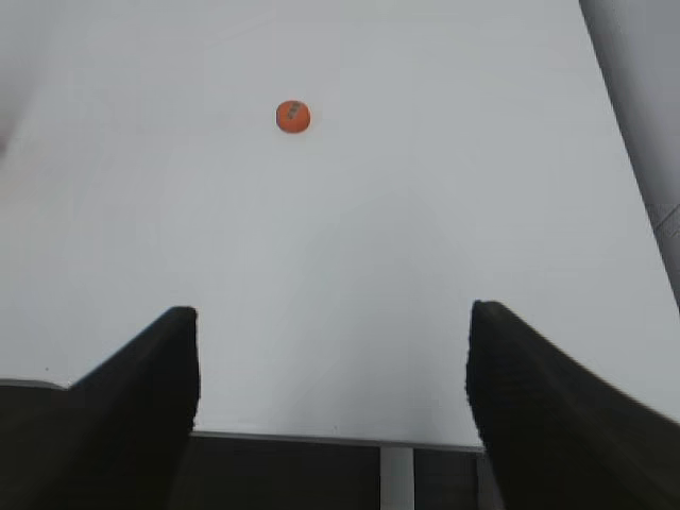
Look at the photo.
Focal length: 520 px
I'd like the distance from the camera to the spot at pixel (255, 237). Roughly is fine.
About 40cm.
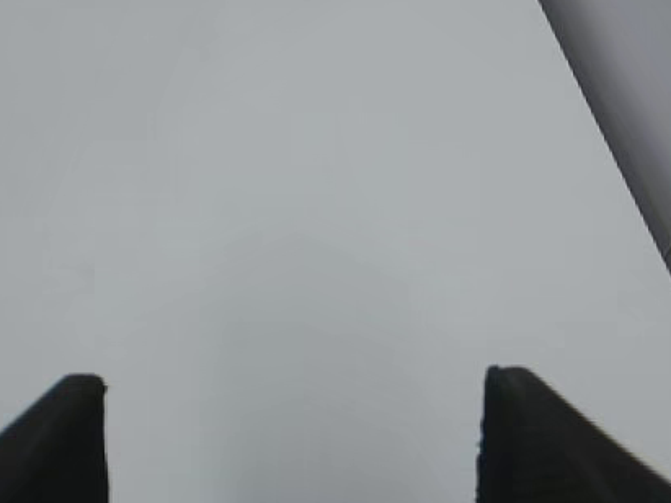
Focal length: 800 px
I'd like the distance from the camera to the spot at pixel (503, 44). Roughly is fine.
About 58cm.
